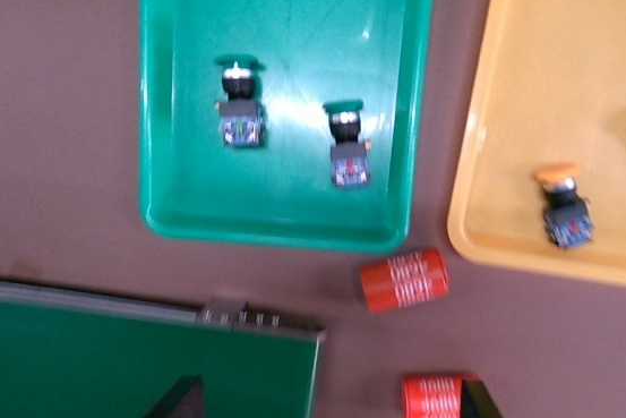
If we only count the gripper's forward direction, how far is the yellow-orange cap @ x=551, y=175 from the fingertips?
To be level with the yellow-orange cap @ x=551, y=175, the gripper must still advance 26.0 cm.

If we only count the gripper's forward direction, how far is the tray @ x=335, y=30 from the fingertips?
To be level with the tray @ x=335, y=30, the gripper must still advance 26.8 cm.

The gripper must shift which way to line up with the tray @ x=335, y=30, left or right?
To reach the tray @ x=335, y=30, the hand has to go left.

How much left-right adjustment before the fingers are lined up with the yellow-orange cap @ x=551, y=175?
Lining my fingers up with the yellow-orange cap @ x=551, y=175 takes a sideways move of 19.1 cm to the right.

Looking at the wrist camera feed, what's the up/down separation between the yellow-orange cap @ x=551, y=175 and the gripper's pointing line?
The TCP, moving up or down in the tool frame to center on the yellow-orange cap @ x=551, y=175, needs to go 8.3 cm up.

